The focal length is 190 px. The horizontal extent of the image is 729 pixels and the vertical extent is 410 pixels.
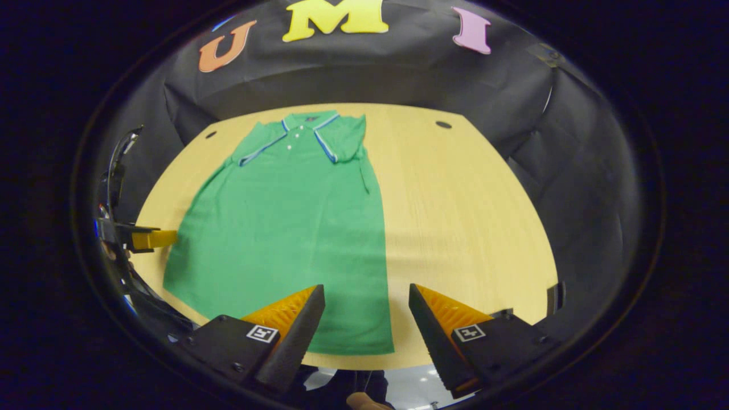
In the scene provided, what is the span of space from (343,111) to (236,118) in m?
0.490

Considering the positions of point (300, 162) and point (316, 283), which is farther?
point (300, 162)

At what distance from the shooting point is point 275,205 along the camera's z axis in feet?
0.858

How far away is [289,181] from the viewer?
0.968 feet

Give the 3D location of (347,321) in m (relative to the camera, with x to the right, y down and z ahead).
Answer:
(-0.022, 0.142, 0.170)

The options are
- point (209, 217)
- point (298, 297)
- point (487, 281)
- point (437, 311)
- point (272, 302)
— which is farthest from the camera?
point (209, 217)

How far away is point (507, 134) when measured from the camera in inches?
22.02

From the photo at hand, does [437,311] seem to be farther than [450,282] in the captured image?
No

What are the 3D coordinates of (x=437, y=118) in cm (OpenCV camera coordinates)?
(24.1, -35.6, 51.3)

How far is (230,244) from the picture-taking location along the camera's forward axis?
0.212 m

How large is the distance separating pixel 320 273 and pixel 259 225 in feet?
0.406

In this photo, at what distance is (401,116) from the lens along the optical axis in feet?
1.624

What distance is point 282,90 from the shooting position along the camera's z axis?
0.476 m

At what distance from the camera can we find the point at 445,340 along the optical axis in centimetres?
6.4

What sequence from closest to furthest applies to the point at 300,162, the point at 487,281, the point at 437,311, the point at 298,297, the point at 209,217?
the point at 437,311, the point at 298,297, the point at 487,281, the point at 209,217, the point at 300,162

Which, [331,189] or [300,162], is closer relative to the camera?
[331,189]

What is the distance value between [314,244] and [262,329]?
165 millimetres

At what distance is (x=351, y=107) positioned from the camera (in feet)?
1.753

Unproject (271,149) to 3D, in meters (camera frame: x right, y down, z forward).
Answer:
(-0.218, -0.161, 0.361)

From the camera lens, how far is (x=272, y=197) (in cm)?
27.1

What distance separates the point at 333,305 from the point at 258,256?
0.401 feet

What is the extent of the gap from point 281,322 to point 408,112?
2.164 feet

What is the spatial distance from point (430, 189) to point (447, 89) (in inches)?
20.26
